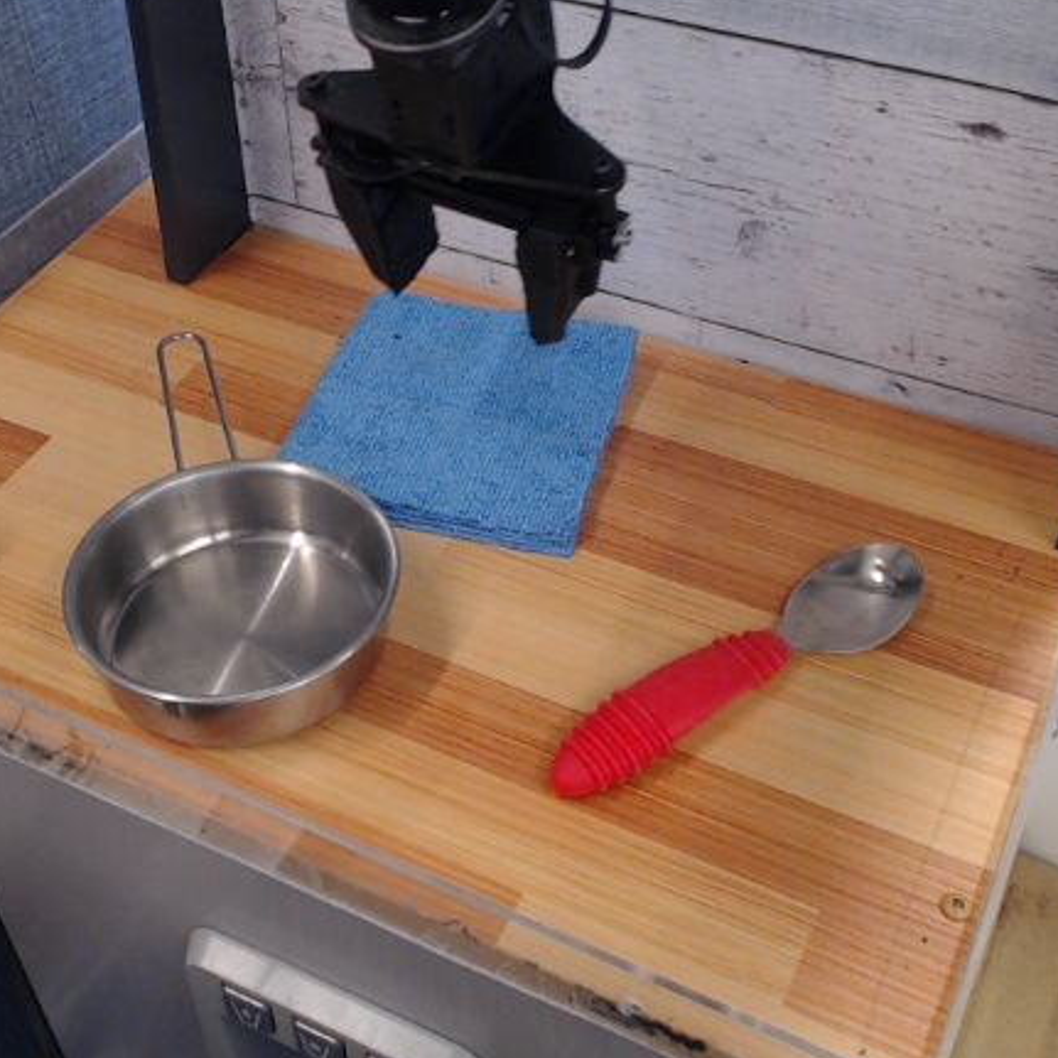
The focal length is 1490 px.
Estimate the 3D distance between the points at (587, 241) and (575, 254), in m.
0.005
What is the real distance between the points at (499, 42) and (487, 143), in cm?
2.6
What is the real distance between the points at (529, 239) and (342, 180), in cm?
6.2
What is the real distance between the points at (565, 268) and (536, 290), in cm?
1.6
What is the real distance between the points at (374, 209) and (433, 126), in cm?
5.0
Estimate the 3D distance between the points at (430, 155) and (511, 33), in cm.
3.9
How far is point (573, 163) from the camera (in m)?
0.393
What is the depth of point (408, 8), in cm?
36.1
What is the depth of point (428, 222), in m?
0.467
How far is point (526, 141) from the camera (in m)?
0.400
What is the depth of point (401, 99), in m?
0.390
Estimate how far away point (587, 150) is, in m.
0.394
